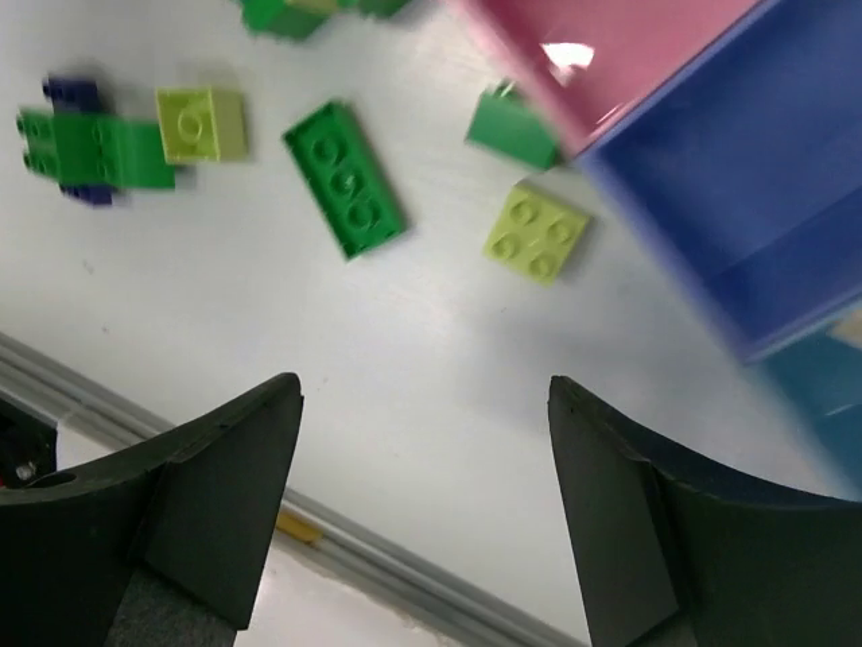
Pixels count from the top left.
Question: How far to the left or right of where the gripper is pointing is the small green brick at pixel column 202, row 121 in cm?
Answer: Around 10.3 cm left.

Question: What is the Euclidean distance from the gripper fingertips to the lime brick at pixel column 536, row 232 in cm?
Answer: Looks like 8.9 cm.

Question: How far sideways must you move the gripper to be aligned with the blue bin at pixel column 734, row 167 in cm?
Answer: Around 11.2 cm right.

